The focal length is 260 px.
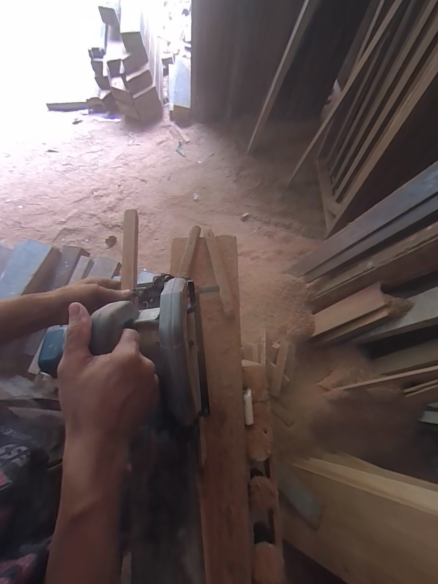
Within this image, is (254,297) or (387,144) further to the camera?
(254,297)

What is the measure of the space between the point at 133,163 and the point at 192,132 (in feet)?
1.432

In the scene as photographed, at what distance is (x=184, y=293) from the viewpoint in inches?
14.45

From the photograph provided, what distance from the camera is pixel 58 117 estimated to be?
172.0cm

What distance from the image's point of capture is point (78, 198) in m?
1.547

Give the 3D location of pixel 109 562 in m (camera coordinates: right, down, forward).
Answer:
(-0.095, 0.234, 0.226)

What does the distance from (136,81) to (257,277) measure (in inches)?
53.47

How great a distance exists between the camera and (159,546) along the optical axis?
1.188 ft

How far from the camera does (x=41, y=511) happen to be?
259 millimetres

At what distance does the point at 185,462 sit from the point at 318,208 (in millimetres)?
1452

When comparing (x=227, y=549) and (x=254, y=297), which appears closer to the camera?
(x=227, y=549)

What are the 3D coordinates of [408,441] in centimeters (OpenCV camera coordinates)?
(64.7, 51.0, 88.9)

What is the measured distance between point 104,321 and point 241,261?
1.144 metres

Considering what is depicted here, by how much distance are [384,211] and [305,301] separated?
41.4 centimetres

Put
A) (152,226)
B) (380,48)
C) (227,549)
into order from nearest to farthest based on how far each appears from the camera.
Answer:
(227,549) → (380,48) → (152,226)

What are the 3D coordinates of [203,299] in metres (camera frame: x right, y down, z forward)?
(-0.035, 0.017, 0.578)

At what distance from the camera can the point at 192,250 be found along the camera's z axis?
0.610m

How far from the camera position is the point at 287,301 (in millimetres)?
1093

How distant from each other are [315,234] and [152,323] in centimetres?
133.7

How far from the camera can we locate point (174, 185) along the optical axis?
1573 millimetres

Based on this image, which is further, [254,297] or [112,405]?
[254,297]

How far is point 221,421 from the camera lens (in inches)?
19.23

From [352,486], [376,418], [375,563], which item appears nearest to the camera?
[375,563]
